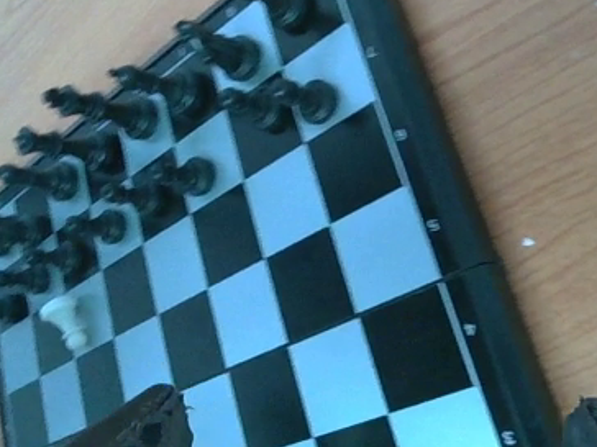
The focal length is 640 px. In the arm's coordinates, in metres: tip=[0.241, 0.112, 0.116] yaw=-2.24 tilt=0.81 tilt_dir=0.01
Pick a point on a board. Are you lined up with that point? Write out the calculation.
Board: pixel (325, 307)
Spot straight below the gripper: (593, 349)
Gap right in the image: about -0.084 m
Gap up in the image: about 0.011 m
Image right, in the arm's axes = (cos(yaw), sin(yaw)) = (cos(-2.24), sin(-2.24)) = (-0.620, -0.784)
Image up, in the arm's axes = (-sin(yaw), cos(yaw)) = (0.784, -0.620)
Move = gap right * image right + gap up * image up = -0.084 * (-0.620, -0.784) + 0.011 * (0.784, -0.620) = (0.061, 0.059) m
Target = tip + move = (0.241, 0.112) + (0.061, 0.059) = (0.302, 0.171) m
Distance to move = sqrt(0.061^2 + 0.059^2) = 0.085 m
Lined up (within 0.02 m)? 0.085 >= 0.02, so no
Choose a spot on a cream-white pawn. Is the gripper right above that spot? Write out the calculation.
Cream-white pawn: pixel (58, 311)
Spot straight below the gripper: (593, 349)
Gap right in the image: about -0.226 m
Gap up in the image: about 0.006 m
Image right, in the arm's axes = (cos(yaw), sin(yaw)) = (cos(-2.24), sin(-2.24)) = (-0.620, -0.784)
Image up, in the arm's axes = (-sin(yaw), cos(yaw)) = (0.784, -0.620)
Move = gap right * image right + gap up * image up = -0.226 * (-0.620, -0.784) + 0.006 * (0.784, -0.620) = (0.145, 0.173) m
Target = tip + move = (0.241, 0.112) + (0.145, 0.173) = (0.386, 0.285) m
Distance to move = sqrt(0.145^2 + 0.173^2) = 0.226 m
Lined up (within 0.02 m)? 0.226 >= 0.02, so no
